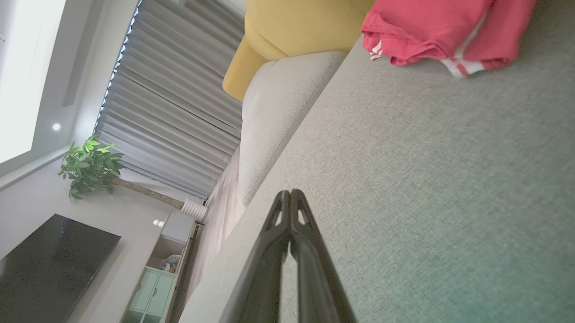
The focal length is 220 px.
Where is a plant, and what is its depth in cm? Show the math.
Pixel: (89, 166)
Endpoints: (76, 199), (102, 146)
Apparent size = √((102 − 76)² + (199 − 146)²) = 59 px
True size ≈ 74.5 cm
Distance = focal length × true size ÷ apparent size = 220 × 74.5 ÷ 59 = 277.8 cm
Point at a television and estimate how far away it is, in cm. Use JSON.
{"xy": [49, 265], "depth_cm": 188.9}
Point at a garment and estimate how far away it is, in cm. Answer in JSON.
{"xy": [431, 29], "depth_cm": 15.1}
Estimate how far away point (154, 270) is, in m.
2.176
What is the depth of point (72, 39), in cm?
240.1
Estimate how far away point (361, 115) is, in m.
0.236
